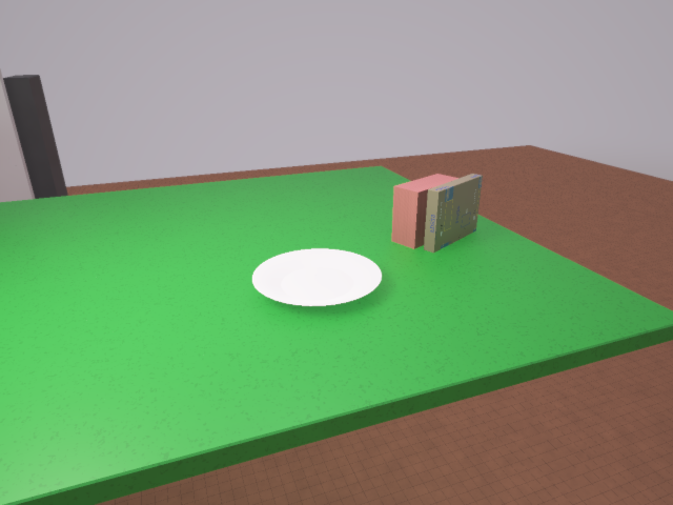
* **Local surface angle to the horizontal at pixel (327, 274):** 0°
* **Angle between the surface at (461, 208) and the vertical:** 0°
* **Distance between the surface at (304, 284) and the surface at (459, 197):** 36.0 centimetres
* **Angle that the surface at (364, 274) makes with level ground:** 22°
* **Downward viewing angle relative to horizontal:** 23°
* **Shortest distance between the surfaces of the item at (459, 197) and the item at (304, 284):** 14.3 centimetres
